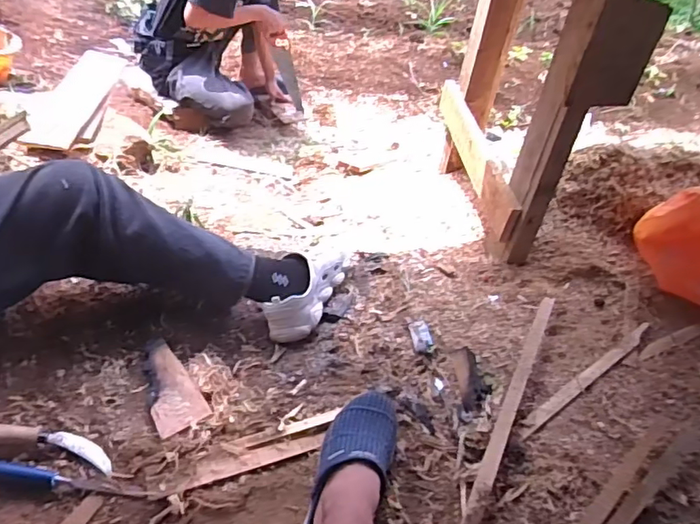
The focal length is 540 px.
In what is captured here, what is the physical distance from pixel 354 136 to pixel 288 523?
75.14 inches

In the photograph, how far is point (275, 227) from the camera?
145.4cm

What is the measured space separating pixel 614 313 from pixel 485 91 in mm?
669

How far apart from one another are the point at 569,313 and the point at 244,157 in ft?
4.18

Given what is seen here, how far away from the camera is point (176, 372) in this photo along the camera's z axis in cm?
91.4

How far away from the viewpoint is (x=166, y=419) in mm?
850

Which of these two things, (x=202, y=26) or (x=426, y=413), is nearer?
(x=426, y=413)

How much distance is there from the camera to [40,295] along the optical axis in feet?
3.27

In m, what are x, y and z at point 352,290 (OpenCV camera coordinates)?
(0.003, 0.059, 1.154)

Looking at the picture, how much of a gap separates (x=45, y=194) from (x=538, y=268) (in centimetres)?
96.3

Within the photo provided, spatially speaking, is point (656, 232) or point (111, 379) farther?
point (656, 232)

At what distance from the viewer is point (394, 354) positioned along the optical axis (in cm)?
101.0

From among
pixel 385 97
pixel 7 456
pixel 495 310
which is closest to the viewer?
pixel 7 456

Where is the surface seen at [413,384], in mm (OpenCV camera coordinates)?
(112, 216, 971)

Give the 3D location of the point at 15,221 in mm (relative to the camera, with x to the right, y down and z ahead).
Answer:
(-522, -64, 842)

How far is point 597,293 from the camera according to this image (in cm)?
114.4

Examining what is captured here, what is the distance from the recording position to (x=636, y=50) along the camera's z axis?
33.55 inches

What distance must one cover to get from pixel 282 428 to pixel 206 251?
338 millimetres

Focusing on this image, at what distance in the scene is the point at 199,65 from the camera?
2063 mm

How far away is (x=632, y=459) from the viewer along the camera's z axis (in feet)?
2.99

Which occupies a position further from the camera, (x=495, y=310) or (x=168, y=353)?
(x=495, y=310)

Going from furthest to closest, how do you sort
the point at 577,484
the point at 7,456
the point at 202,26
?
1. the point at 202,26
2. the point at 577,484
3. the point at 7,456

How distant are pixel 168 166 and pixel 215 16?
2.187ft
